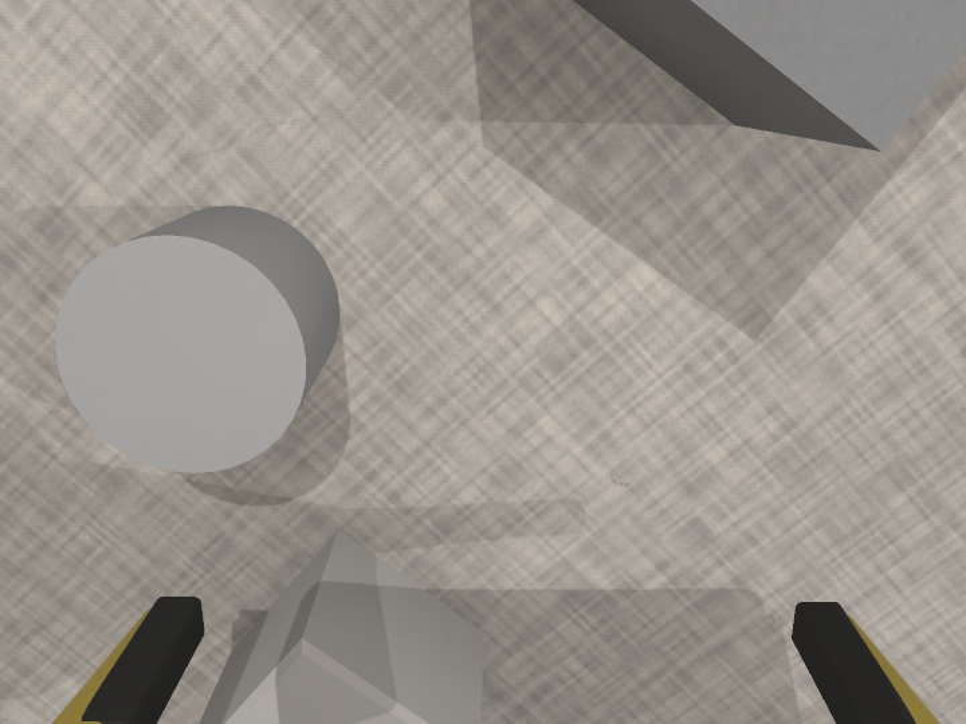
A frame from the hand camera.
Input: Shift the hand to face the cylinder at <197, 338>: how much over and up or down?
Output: left by 1.7 inches; up by 1.6 inches
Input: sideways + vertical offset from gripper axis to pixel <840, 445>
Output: right by 2.5 inches; up by 0.5 inches
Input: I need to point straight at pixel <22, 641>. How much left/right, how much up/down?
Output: left by 3.7 inches; down by 1.2 inches
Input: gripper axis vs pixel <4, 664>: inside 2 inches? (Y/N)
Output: N
